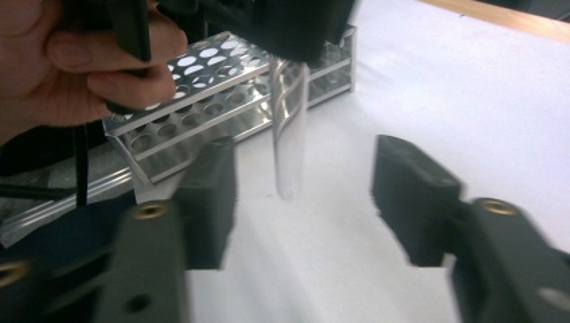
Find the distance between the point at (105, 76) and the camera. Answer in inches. 5.6 inches.
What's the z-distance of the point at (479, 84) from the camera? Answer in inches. 12.2 inches.
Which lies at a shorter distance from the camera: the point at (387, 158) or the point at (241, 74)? The point at (387, 158).
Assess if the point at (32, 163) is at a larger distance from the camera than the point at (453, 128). Yes.
